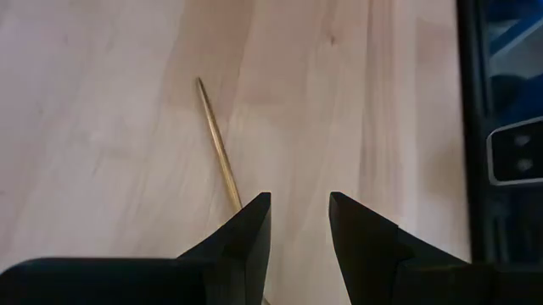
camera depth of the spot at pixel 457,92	0.236 m
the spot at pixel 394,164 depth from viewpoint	0.203 m
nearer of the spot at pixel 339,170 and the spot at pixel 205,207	The spot at pixel 205,207
